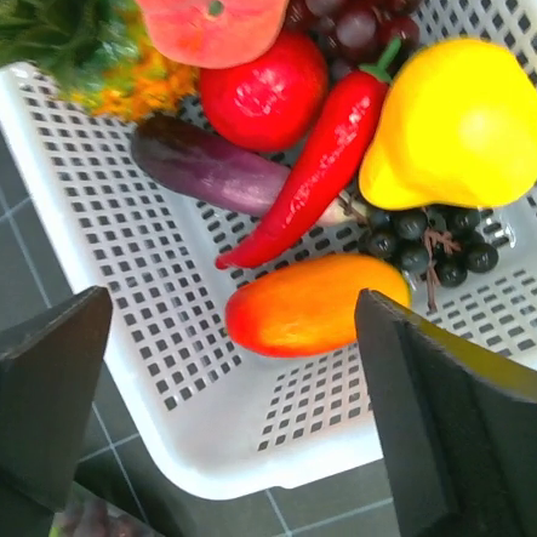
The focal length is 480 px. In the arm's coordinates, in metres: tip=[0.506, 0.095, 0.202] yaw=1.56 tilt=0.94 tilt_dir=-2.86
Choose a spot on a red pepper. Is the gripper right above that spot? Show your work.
Red pepper: pixel (338, 142)
Going straight down, the gripper lands at: (313, 281)
Error right in the picture ≈ 0.016 m
Error up in the picture ≈ 0.071 m
Picture right, in the arm's axes = (cos(yaw), sin(yaw)) = (cos(1.56), sin(1.56)) = (0.011, 1.000)
Picture up, in the arm's axes = (-sin(yaw), cos(yaw)) = (-1.000, 0.011)
Move = error right × picture right + error up × picture up = 0.016 × (0.011, 1.000) + 0.071 × (-1.000, 0.011) = (-0.071, 0.017) m
New position = tip + move = (0.506, 0.095) + (-0.071, 0.017) = (0.435, 0.112) m
Distance to move = √((-0.071)² + 0.017²) = 0.073 m
Lined up (within 0.02 m)? 0.073 ≥ 0.02, so no
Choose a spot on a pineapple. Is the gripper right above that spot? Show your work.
Pineapple: pixel (61, 15)
Going straight down, the gripper lands at: (313, 281)
Error right in the picture ≈ -0.093 m
Error up in the picture ≈ 0.121 m
Picture right, in the arm's axes = (cos(yaw), sin(yaw)) = (cos(1.56), sin(1.56)) = (0.011, 1.000)
Picture up, in the arm's axes = (-sin(yaw), cos(yaw)) = (-1.000, 0.011)
Move = error right × picture right + error up × picture up = -0.093 × (0.011, 1.000) + 0.121 × (-1.000, 0.011) = (-0.122, -0.092) m
New position = tip + move = (0.506, 0.095) + (-0.122, -0.092) = (0.384, 0.003) m
Distance to move = √((-0.122)² + (-0.092)²) = 0.153 m
Lined up (within 0.02 m)? 0.153 ≥ 0.02, so no
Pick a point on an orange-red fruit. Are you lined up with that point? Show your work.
Orange-red fruit: pixel (215, 9)
Going straight down, the gripper lands at: (313, 281)
Error right in the picture ≈ -0.022 m
Error up in the picture ≈ 0.114 m
Picture right, in the arm's axes = (cos(yaw), sin(yaw)) = (cos(1.56), sin(1.56)) = (0.011, 1.000)
Picture up, in the arm's axes = (-sin(yaw), cos(yaw)) = (-1.000, 0.011)
Move = error right × picture right + error up × picture up = -0.022 × (0.011, 1.000) + 0.114 × (-1.000, 0.011) = (-0.114, -0.021) m
New position = tip + move = (0.506, 0.095) + (-0.114, -0.021) = (0.392, 0.074) m
Distance to move = √((-0.114)² + (-0.021)²) = 0.116 m
Lined up (within 0.02 m)? 0.116 ≥ 0.02, so no
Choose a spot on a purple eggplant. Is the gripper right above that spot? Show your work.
Purple eggplant: pixel (184, 158)
Going straight down, the gripper lands at: (313, 281)
Error right in the picture ≈ -0.082 m
Error up in the picture ≈ 0.073 m
Picture right, in the arm's axes = (cos(yaw), sin(yaw)) = (cos(1.56), sin(1.56)) = (0.011, 1.000)
Picture up, in the arm's axes = (-sin(yaw), cos(yaw)) = (-1.000, 0.011)
Move = error right × picture right + error up × picture up = -0.082 × (0.011, 1.000) + 0.073 × (-1.000, 0.011) = (-0.074, -0.081) m
New position = tip + move = (0.506, 0.095) + (-0.074, -0.081) = (0.432, 0.014) m
Distance to move = √((-0.074)² + (-0.081)²) = 0.110 m
Lined up (within 0.02 m)? 0.110 ≥ 0.02, so no
